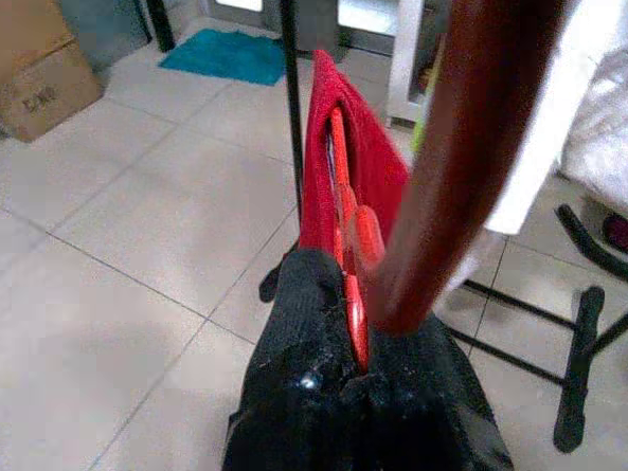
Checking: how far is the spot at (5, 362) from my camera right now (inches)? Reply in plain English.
From where the picture was taken, the spot at (5, 362) is about 35.2in away.
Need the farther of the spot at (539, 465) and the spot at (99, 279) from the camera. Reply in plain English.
Out of the spot at (539, 465) and the spot at (99, 279), the one further from the camera is the spot at (99, 279).
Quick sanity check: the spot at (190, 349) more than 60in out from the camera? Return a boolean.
false
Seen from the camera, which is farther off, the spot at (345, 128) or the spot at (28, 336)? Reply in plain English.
Of the spot at (345, 128) and the spot at (28, 336), the one sitting further away is the spot at (28, 336).
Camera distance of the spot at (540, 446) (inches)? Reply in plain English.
Seen from the camera, the spot at (540, 446) lies at a depth of 30.2in.
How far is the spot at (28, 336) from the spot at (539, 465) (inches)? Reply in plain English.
A straight line from the spot at (28, 336) to the spot at (539, 465) would be 41.1in long.
